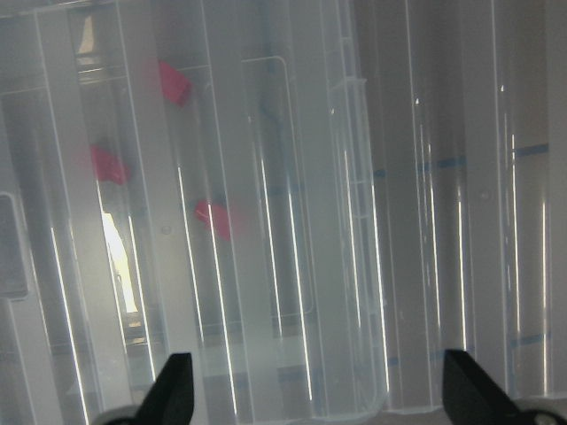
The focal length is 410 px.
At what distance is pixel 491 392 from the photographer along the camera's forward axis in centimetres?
11.5

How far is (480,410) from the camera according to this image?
0.385 ft

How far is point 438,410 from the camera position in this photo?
0.534 metres

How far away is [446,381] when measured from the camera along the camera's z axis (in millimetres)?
144

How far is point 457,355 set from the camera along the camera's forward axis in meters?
0.137

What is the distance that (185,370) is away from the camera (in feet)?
0.441

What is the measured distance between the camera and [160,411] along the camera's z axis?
0.110 m

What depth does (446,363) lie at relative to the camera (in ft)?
0.466

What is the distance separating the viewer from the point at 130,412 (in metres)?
0.453
